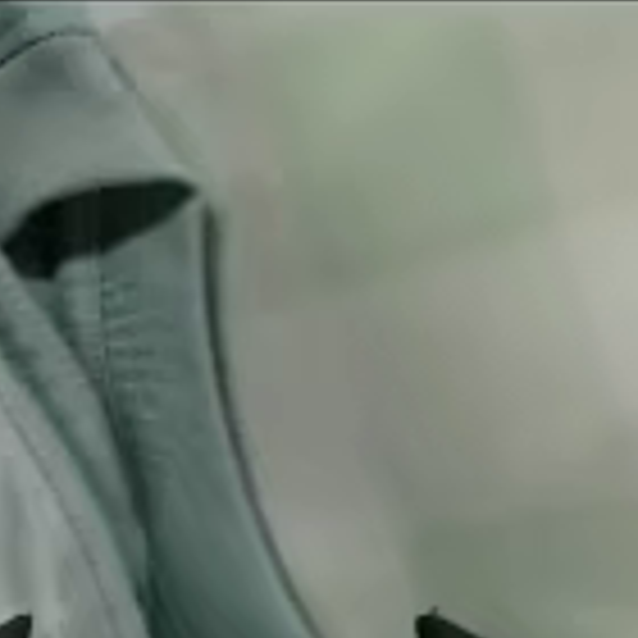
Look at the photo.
Q: Can you tell how far point column 421, row 535 is from the camera? Reply in plain English.
A: 6.9 in.
Q: Can you tell how far point column 239, row 216 is from the camera? Reply in plain English.
A: 7.1 in.
Q: Can you tell how far point column 631, row 325 is from the camera? Reply in plain English.
A: 6.1 in.
Q: Can you tell how far point column 448, row 453 is from the camera? Reply in plain English.
A: 6.7 in.
Q: Can you tell how far point column 426, row 585 is from the camera? Reply in plain English.
A: 6.9 in.
Q: Can you tell how far point column 489, row 334 is from the camera? Reply in plain English.
A: 6.5 in.
Q: Could you tell me how far apart point column 489, row 334 and point column 239, row 216 really are? Reply in plain English.
A: Roughly 1.9 in in a straight line.
Q: Let me know whether point column 480, row 43 is farther from the camera than 4 in.
A: yes
